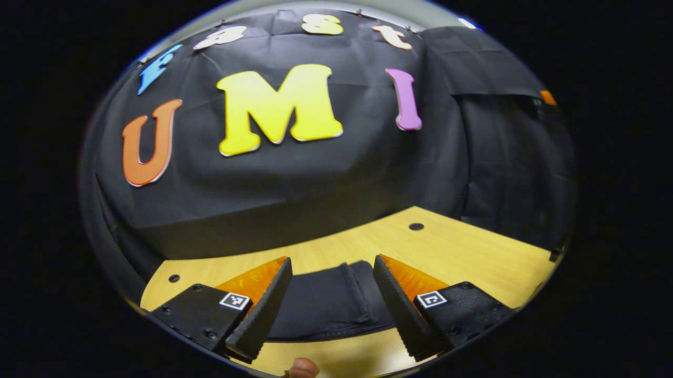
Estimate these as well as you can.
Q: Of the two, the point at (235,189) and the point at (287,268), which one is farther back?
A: the point at (235,189)
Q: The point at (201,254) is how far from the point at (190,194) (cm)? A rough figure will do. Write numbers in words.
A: eighteen centimetres
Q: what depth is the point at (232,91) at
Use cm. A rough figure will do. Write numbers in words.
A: twenty-four centimetres
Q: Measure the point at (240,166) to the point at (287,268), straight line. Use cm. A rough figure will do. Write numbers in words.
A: twenty-seven centimetres
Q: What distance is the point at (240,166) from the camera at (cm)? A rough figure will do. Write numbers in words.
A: thirty centimetres
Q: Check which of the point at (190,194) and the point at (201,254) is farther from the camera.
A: the point at (201,254)
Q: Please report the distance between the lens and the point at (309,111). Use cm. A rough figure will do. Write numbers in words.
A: thirty-two centimetres
